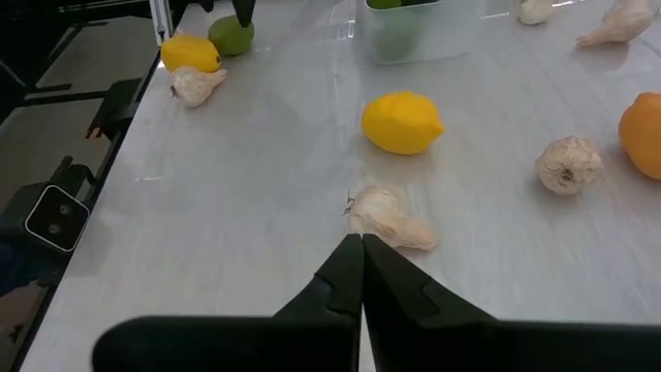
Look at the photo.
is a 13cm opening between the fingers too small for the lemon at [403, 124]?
no

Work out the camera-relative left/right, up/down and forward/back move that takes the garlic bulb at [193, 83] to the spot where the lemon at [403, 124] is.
right: 19.9cm / down: 5.7cm / back: 7.6cm

